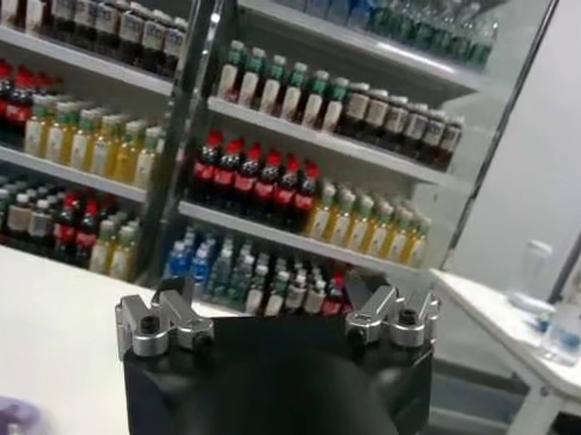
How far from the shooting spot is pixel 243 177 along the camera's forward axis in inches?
52.21

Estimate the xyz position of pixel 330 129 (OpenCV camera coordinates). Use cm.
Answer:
(13.5, -29.6, 133.0)

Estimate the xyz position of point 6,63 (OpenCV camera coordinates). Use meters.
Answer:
(-1.012, -0.550, 1.364)

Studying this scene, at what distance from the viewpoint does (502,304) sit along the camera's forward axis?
3.690 ft

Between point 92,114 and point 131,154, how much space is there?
0.177m

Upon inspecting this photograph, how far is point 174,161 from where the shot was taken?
1.196m

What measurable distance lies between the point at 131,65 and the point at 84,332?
1.090 m

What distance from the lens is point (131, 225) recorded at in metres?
1.370

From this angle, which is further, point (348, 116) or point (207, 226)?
point (207, 226)

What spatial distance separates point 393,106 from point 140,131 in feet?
2.799

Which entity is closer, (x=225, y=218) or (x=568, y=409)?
(x=568, y=409)

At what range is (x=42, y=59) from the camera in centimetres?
146.0

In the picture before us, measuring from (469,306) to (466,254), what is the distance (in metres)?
1.131

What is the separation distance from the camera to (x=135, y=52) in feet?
4.076

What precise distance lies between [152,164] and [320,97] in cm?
59.9

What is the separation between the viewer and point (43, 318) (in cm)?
40.8

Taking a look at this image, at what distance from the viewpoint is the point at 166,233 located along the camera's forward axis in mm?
1298

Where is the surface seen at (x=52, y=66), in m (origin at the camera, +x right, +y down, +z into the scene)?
(-0.912, -0.578, 1.474)

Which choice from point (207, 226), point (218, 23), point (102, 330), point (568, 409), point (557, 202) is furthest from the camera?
point (557, 202)

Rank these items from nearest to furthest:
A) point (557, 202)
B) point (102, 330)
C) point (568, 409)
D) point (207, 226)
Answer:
point (102, 330), point (568, 409), point (207, 226), point (557, 202)

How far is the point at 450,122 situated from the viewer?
1360mm

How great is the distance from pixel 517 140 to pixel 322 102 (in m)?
1.184

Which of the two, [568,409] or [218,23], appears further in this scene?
[218,23]
